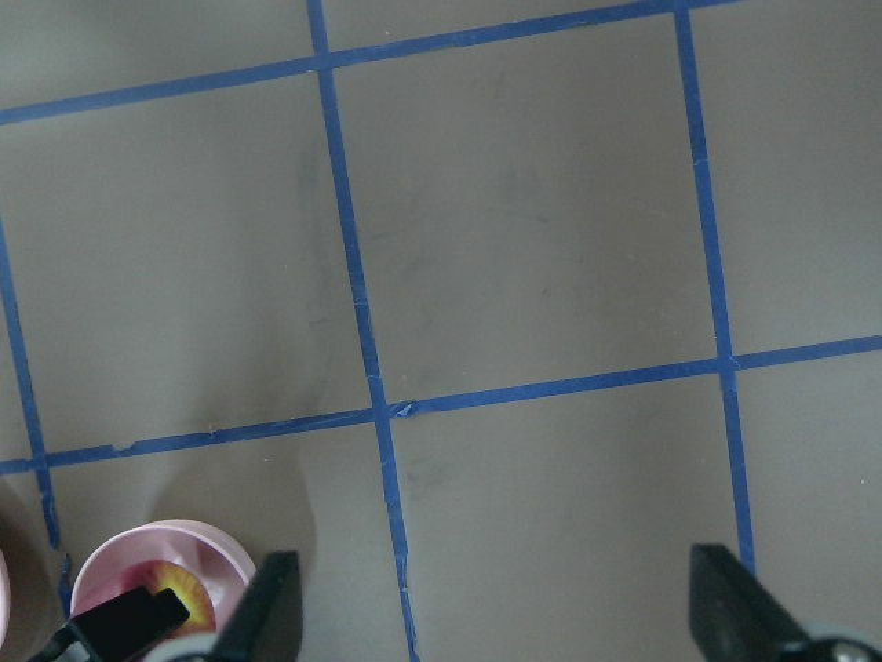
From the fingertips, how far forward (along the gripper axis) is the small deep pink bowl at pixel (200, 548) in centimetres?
24.2 cm.
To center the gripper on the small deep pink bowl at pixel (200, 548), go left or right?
Left.
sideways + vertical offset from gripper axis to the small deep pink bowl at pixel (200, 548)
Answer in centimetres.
17.2 cm to the left, then 10.7 cm down.
